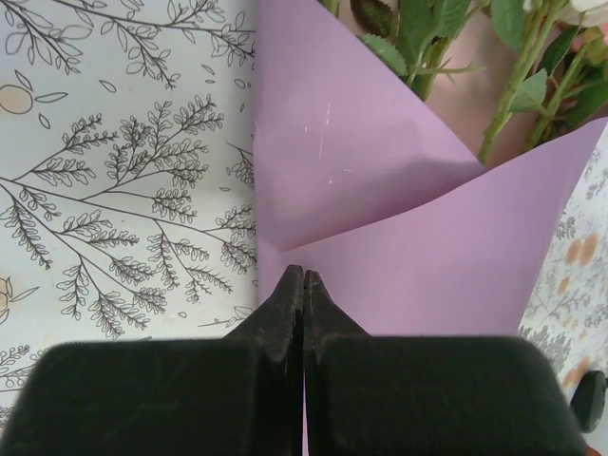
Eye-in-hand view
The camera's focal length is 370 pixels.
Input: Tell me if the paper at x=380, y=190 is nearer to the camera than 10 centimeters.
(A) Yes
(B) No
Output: (B)
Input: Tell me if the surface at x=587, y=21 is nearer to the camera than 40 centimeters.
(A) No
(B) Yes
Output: (B)
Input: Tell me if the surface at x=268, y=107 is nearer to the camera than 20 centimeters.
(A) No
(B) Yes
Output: (B)
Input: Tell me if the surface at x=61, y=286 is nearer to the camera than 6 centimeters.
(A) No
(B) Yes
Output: (A)
